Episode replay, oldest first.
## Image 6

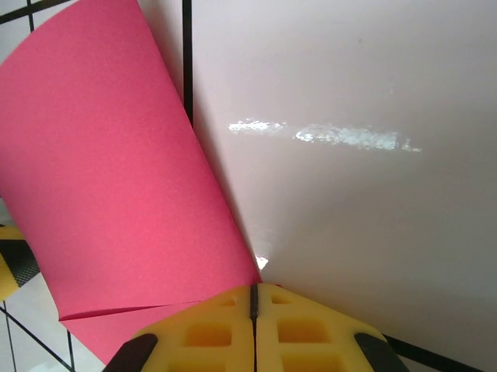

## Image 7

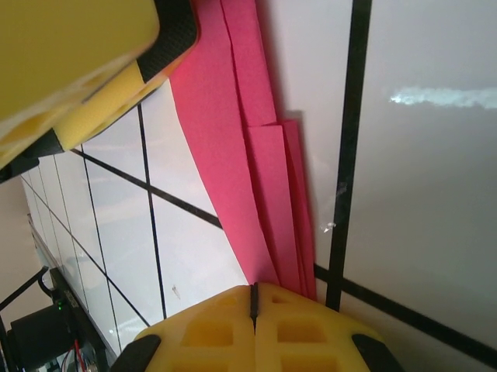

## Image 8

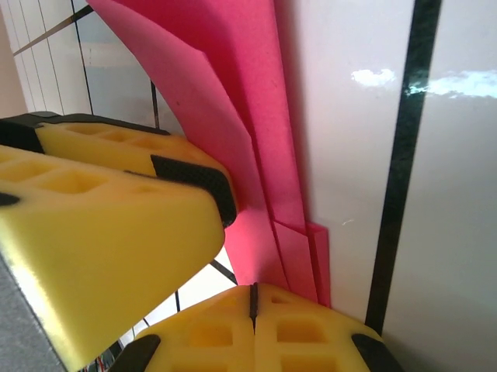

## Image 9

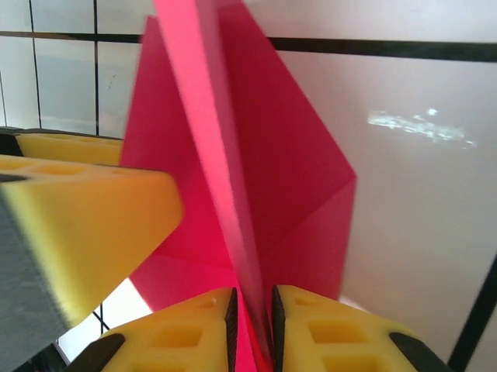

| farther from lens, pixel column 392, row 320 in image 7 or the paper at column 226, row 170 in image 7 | the paper at column 226, row 170 in image 7 |
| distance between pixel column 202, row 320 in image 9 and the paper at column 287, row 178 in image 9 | 51 mm |
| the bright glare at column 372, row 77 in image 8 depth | 53 mm |
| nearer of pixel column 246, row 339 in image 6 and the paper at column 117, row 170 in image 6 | pixel column 246, row 339 in image 6 |
